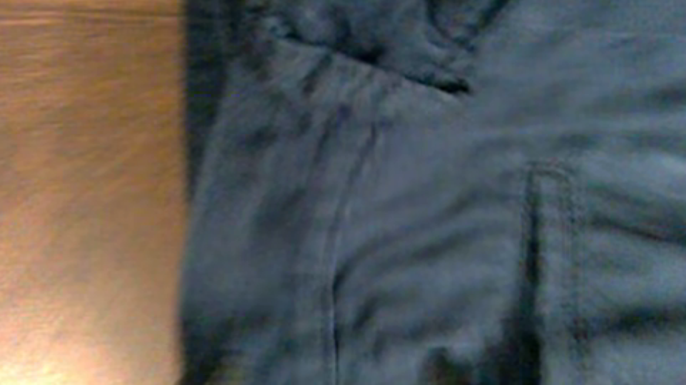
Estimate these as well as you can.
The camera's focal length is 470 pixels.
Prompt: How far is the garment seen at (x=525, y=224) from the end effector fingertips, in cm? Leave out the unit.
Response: 9.2

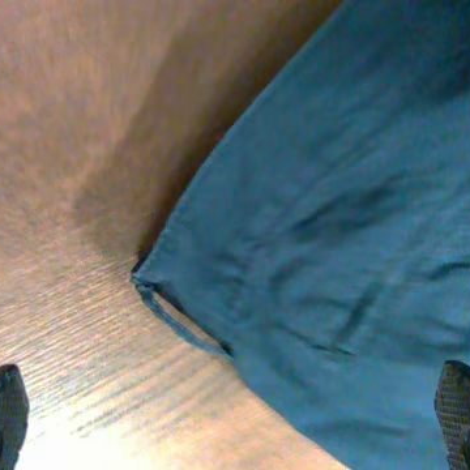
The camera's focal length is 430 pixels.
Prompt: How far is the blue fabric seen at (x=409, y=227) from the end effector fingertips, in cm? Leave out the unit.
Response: 12.9

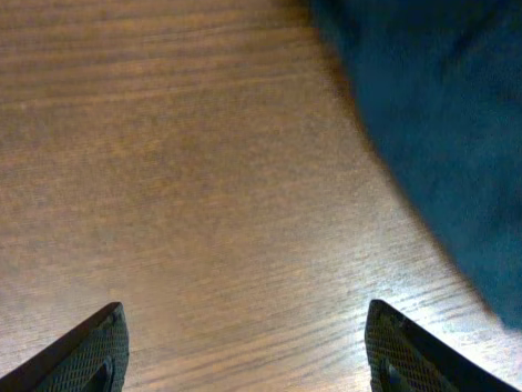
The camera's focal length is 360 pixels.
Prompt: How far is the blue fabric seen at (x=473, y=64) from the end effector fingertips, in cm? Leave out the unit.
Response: 17.0

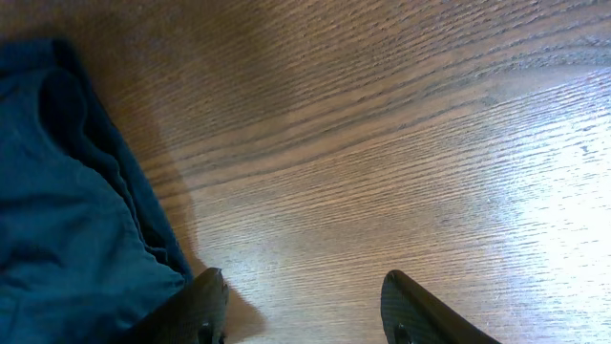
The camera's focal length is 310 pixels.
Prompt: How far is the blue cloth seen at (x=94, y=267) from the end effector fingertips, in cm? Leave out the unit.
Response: 21.3

